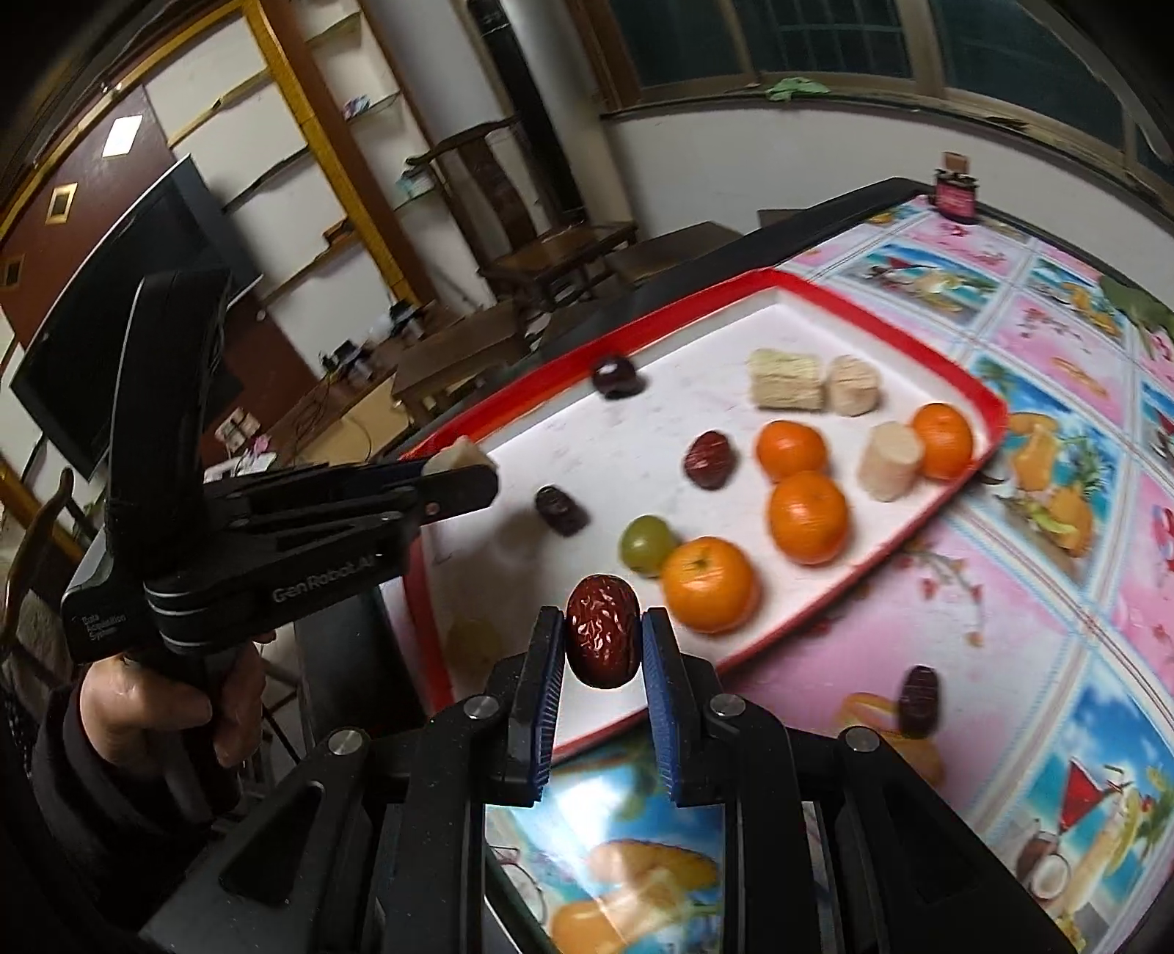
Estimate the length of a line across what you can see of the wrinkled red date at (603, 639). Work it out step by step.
Real span ≈ 3.2 cm
Edge pixels: (603, 574), (603, 689)
Span in the image = 689 - 574 = 115 px
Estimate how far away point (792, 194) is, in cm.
115.9
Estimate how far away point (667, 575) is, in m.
0.165
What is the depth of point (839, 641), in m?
0.154
